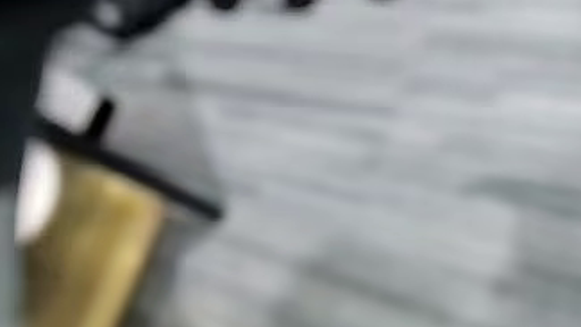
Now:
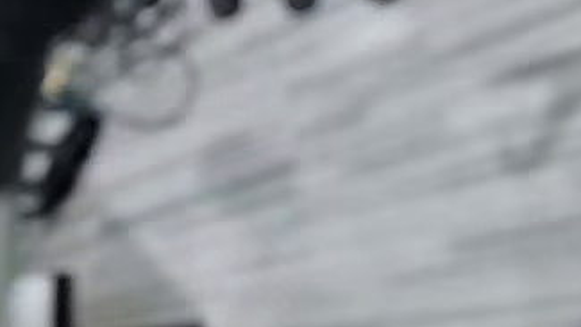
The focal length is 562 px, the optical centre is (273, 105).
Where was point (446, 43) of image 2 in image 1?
[472, 66]
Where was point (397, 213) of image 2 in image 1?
[366, 203]
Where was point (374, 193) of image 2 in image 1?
[352, 178]
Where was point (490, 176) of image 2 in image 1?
[464, 199]
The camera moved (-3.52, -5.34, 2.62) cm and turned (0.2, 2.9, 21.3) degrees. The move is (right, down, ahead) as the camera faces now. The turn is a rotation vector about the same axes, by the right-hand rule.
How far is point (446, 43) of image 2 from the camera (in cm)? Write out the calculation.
Match in image 1: (472, 66)
Lens distortion: small
Without the rotation = (472, 66) rotated by (-0.2, -2.9, -21.3) degrees = (414, 5)
Shift in y = 5 - 43 = -38 px
Pixels from centre = 5 - 105 = -100 px
Depth = (focal length * move down - pixels from centre * move ahead) / shift = (562 * (-5.34) - (-100) * 2.62) / (-38) = (-3001.08 - (-262)) / (-38) = -2739.08 / (-38) = 72.1 cm
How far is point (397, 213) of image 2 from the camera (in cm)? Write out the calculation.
Match in image 1: (366, 203)
Lens distortion: small
Without the rotation = (366, 203) rotated by (-0.2, -2.9, -21.3) degrees = (367, 169)
Shift in y = 169 - 213 = -44 px
Pixels from centre = 169 - 105 = 64 px
Depth = (focal length * move down - pixels from centre * move ahead) / shift = (562 * (-5.34) - 64 * 2.62) / (-44) = (-3001.08 - 167.68) / (-44) = -3168.76 / (-44) = 72.0 cm
